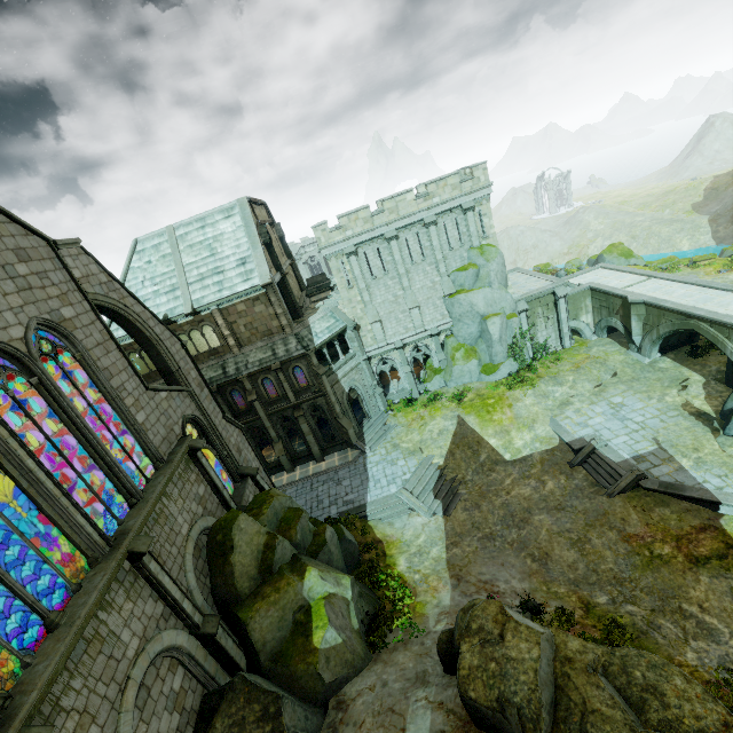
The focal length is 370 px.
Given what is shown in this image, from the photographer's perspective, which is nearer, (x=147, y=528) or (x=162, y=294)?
(x=147, y=528)

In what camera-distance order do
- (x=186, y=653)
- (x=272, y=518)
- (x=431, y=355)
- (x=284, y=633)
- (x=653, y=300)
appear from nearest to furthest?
(x=186, y=653), (x=284, y=633), (x=272, y=518), (x=653, y=300), (x=431, y=355)

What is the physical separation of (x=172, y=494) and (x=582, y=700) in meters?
14.6

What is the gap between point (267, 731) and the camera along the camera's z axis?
10.6 meters

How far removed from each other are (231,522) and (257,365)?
44.5 ft

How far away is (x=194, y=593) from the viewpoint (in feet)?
45.4

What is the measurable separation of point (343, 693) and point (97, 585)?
29.3 ft

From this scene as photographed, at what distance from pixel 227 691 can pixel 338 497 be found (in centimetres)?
1491

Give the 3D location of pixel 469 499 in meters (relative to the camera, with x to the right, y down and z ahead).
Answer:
(6.55, 8.52, 23.41)

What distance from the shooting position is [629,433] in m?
22.5

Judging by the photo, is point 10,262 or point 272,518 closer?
point 10,262

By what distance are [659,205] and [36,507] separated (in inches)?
3859

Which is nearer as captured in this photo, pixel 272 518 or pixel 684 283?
pixel 272 518

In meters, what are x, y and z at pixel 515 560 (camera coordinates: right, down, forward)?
(7.85, 10.20, 19.25)

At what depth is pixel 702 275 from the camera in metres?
36.6

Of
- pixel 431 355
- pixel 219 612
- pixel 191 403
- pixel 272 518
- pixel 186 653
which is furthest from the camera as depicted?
pixel 431 355

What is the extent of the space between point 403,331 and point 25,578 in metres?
26.3

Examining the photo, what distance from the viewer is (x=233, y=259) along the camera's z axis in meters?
26.7

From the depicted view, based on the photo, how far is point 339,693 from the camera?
1286cm

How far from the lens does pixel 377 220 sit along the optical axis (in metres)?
27.9

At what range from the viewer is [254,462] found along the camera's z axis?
24.1 metres

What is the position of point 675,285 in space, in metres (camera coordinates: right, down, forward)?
(22.63, -5.92, 26.88)

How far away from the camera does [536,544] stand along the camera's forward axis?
1967cm
